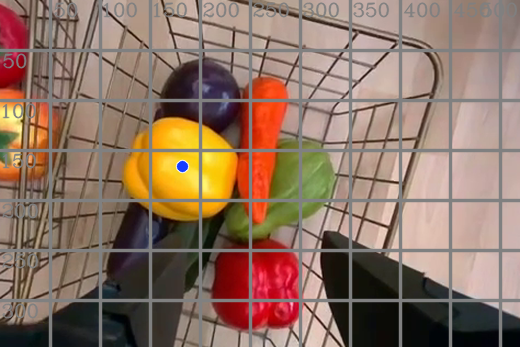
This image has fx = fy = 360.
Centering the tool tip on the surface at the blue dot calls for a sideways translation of 35 millimeters to the left.
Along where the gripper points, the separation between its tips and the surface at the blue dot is 149 millimeters.
